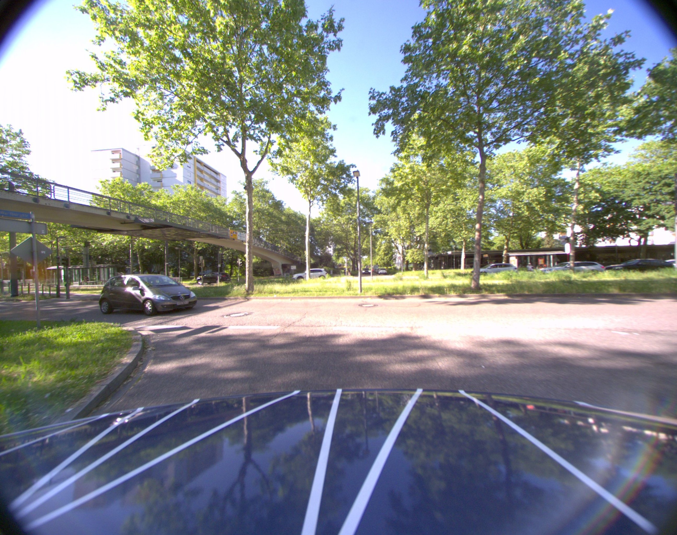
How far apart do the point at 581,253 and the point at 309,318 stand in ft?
194

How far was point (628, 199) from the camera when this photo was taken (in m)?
31.8

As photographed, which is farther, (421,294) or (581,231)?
(581,231)

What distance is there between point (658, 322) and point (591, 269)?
21648 mm

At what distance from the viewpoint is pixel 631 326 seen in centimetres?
593

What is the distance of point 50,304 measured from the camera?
14.5 metres

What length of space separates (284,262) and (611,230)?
175 feet

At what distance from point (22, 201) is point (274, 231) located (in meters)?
36.9

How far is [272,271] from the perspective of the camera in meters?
55.1

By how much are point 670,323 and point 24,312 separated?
82.6 ft

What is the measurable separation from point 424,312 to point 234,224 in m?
40.5

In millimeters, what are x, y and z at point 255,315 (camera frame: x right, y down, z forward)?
(-3130, 1687, 8843)

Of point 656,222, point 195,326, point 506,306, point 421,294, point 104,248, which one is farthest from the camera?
point 104,248

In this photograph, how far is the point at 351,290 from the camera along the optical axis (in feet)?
45.0

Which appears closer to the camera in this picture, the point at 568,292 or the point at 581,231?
the point at 568,292

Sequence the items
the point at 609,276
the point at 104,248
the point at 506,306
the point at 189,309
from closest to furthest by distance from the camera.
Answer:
the point at 506,306 → the point at 189,309 → the point at 609,276 → the point at 104,248

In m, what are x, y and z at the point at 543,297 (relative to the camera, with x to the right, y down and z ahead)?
(8.70, 1.16, 10.16)

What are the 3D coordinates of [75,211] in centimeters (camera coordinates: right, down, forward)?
(-1507, -332, 1357)

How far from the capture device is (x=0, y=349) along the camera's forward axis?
5.13 metres

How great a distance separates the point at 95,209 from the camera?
47.7ft

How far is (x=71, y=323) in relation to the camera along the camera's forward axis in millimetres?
8830

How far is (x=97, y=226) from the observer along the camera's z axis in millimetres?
15987
